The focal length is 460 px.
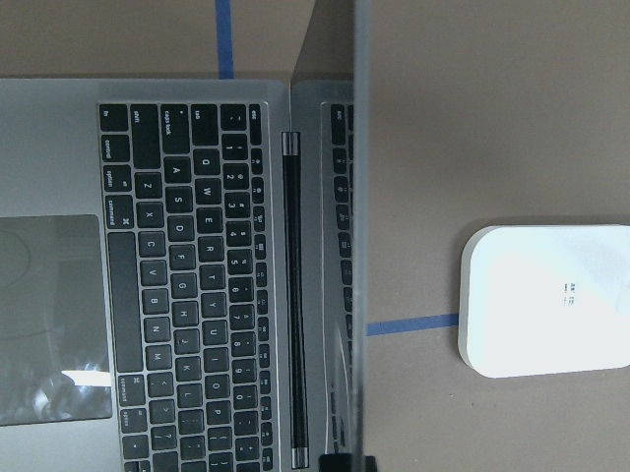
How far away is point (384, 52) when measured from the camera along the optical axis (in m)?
0.329

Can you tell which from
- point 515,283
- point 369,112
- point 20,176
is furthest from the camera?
point 515,283

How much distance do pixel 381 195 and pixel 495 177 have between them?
9.4 cm

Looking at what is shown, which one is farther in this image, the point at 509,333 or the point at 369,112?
the point at 509,333

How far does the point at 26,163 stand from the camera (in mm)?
287

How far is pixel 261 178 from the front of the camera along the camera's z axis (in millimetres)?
310

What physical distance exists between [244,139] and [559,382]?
32.4cm

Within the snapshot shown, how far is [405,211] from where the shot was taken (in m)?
0.344

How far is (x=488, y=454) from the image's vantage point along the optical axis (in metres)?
0.378

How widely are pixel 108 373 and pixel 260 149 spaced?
0.594 feet

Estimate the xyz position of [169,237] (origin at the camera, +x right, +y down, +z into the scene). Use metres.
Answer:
(-0.096, 0.000, 0.302)

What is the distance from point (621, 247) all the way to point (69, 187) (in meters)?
0.416

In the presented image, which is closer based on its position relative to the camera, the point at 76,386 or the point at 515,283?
the point at 76,386

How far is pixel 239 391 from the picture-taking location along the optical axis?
0.320 m

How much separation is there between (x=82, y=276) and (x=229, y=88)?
0.516 feet

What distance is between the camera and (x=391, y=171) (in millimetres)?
339

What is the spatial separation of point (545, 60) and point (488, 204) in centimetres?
12.0

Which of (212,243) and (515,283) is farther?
(515,283)

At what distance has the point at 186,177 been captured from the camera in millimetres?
300

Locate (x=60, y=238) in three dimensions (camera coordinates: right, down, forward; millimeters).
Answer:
(-164, 0, 294)

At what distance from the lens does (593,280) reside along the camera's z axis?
368mm

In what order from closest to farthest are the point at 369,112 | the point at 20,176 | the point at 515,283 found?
the point at 20,176 < the point at 369,112 < the point at 515,283

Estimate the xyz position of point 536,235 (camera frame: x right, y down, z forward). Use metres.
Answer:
(0.173, -0.002, 0.356)
